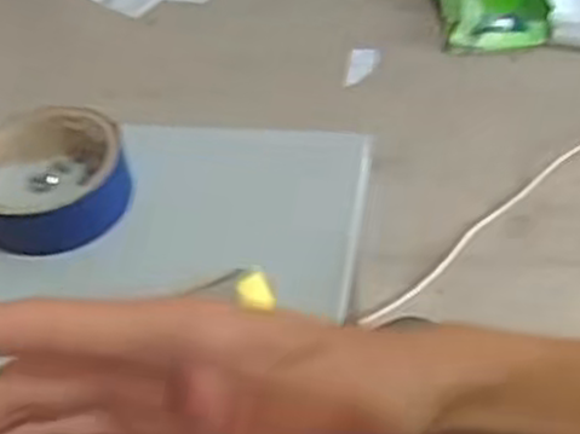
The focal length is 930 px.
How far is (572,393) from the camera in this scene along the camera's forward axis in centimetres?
34.1

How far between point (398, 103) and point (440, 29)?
25.7cm

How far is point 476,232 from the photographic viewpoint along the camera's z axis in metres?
1.477

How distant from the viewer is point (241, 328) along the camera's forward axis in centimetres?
27.2

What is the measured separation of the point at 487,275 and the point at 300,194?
0.928m

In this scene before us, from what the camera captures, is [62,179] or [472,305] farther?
[472,305]

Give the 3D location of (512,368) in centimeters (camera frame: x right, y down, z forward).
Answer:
(7.7, 5.2, 32.1)

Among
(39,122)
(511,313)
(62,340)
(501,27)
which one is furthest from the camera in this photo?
(501,27)

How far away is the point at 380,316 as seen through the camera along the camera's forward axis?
1.379 metres

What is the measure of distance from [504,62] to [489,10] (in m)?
0.172

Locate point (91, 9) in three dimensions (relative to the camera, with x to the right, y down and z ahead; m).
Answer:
(-0.454, -0.476, 2.127)

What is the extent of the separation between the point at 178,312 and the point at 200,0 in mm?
1955

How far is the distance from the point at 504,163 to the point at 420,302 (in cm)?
32.7

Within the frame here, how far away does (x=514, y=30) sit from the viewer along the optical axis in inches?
73.91

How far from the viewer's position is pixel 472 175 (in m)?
1.580

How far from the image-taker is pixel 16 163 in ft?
1.794

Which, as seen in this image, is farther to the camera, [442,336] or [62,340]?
[442,336]

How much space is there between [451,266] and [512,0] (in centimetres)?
84.6

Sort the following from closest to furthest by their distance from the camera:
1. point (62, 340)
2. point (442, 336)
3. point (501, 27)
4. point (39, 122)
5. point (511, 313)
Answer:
point (62, 340)
point (442, 336)
point (39, 122)
point (511, 313)
point (501, 27)

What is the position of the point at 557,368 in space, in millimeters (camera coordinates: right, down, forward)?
(97, 55, 336)

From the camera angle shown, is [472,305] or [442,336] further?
[472,305]

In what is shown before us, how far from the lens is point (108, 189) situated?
504 millimetres

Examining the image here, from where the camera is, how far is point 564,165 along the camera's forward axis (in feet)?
5.256
